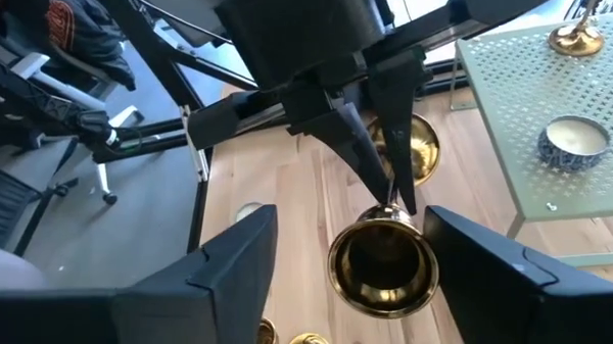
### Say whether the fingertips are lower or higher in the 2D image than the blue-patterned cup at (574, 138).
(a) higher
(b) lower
(b)

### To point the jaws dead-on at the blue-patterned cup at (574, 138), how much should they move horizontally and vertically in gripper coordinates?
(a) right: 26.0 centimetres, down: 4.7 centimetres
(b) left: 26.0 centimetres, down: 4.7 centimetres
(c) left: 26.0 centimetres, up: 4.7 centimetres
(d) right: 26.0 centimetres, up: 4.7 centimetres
(a)

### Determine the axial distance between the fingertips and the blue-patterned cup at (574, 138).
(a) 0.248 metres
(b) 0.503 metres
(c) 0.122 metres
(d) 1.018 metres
(a)

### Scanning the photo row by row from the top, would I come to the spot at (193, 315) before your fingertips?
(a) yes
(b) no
(b)

